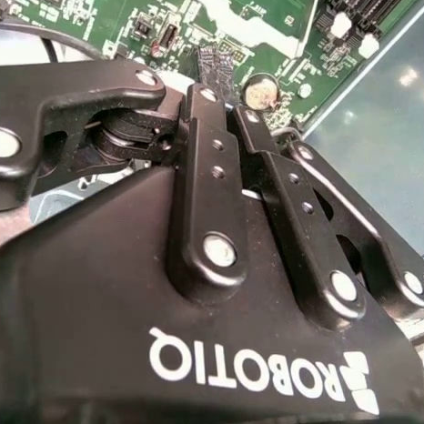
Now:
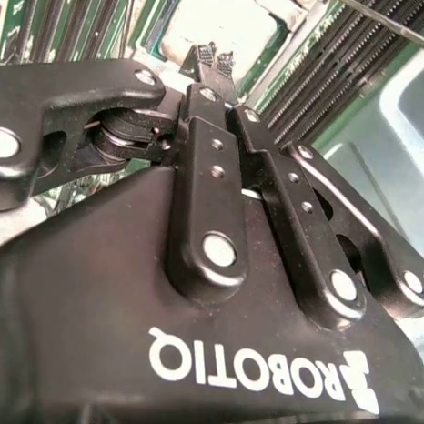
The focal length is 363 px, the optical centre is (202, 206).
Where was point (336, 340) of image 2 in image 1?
moved
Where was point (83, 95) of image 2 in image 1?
moved
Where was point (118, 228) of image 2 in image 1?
moved
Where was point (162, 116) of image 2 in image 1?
moved
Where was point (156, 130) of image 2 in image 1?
moved
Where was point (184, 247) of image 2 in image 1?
on the gripper
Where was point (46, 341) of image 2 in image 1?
on the gripper
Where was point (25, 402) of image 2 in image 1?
on the gripper
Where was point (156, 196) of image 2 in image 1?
moved
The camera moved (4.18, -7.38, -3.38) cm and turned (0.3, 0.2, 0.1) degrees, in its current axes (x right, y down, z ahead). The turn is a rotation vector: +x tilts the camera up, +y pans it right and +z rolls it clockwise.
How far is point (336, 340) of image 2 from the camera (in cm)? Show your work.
In image 1: it moved, so can't triangulate
Depth by eye ≈ 8.7 cm
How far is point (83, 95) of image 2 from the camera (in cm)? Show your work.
In image 1: it moved, so can't triangulate
Depth by eye ≈ 10.9 cm
